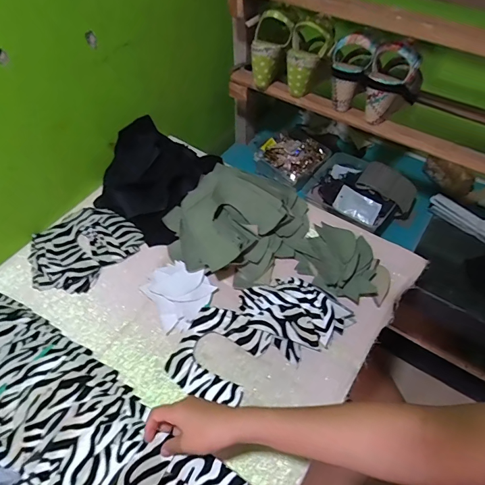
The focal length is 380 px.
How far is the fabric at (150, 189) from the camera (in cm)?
76.6
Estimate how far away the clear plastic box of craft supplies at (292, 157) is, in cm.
97.7
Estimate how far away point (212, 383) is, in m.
0.581
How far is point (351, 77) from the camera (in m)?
0.705
